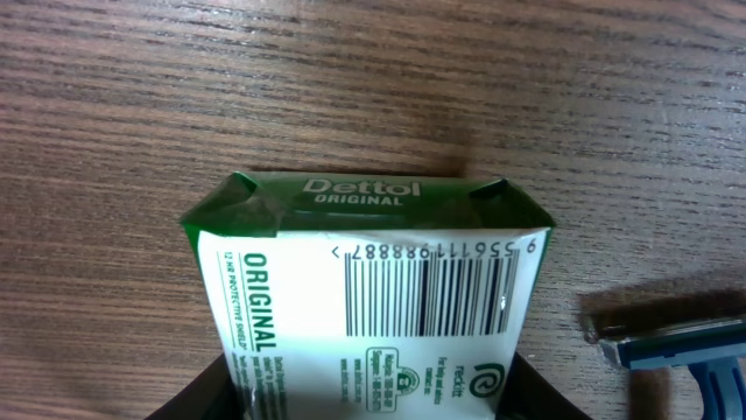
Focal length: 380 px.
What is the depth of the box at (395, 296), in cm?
5.6
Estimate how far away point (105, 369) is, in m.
0.10
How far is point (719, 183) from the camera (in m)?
0.08
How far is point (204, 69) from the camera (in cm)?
7.2
